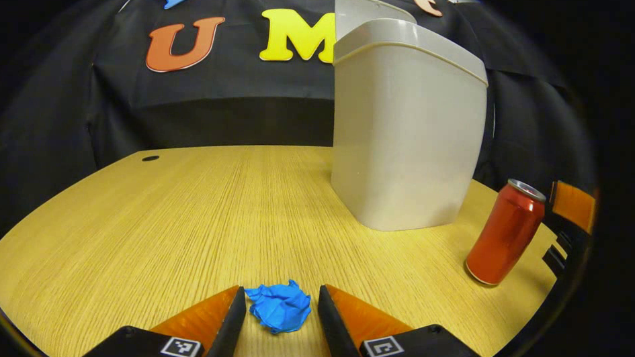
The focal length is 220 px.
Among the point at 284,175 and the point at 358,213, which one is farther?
the point at 284,175

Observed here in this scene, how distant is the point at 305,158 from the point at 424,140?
0.37 meters

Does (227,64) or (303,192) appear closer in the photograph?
(303,192)

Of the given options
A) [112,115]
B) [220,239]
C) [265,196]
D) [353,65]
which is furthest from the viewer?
[112,115]

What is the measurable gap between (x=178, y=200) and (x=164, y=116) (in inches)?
19.57

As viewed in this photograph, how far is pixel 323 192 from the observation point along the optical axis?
13.12 inches

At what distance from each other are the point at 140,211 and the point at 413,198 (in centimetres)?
34.4

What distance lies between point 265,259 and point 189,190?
0.21m

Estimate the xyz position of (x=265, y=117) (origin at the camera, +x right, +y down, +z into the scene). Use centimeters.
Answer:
(-15.8, -22.1, 64.0)

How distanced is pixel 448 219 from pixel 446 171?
9.3 cm

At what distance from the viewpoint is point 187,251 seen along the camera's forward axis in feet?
0.52

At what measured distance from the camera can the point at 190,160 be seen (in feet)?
1.54

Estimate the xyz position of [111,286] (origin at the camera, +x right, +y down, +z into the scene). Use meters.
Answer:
(-0.165, 0.095, 0.090)

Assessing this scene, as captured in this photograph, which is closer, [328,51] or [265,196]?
[265,196]

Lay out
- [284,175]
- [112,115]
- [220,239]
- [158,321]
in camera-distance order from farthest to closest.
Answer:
[112,115] → [284,175] → [220,239] → [158,321]

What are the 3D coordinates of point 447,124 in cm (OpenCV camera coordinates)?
(14.0, -6.9, 19.4)

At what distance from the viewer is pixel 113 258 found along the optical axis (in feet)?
0.40

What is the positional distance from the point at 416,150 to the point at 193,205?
0.28 m

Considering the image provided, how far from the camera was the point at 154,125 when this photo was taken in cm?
54.5

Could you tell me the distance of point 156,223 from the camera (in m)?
0.20

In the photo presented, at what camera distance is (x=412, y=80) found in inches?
6.69

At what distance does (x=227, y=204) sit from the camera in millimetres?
263

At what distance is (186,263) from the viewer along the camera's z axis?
0.14 meters
